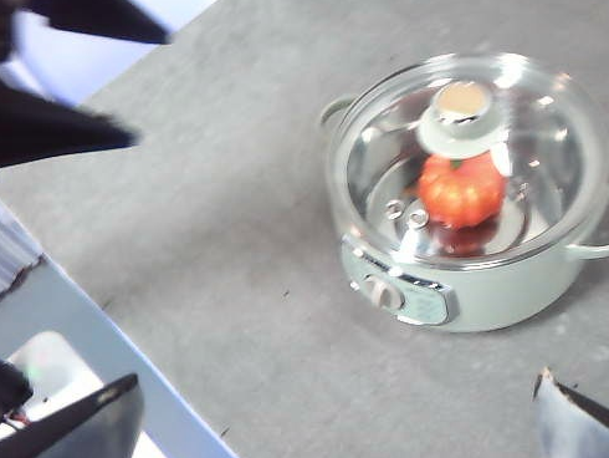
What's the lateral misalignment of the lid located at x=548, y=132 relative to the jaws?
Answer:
188 mm to the right
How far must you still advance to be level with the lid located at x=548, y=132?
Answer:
404 mm
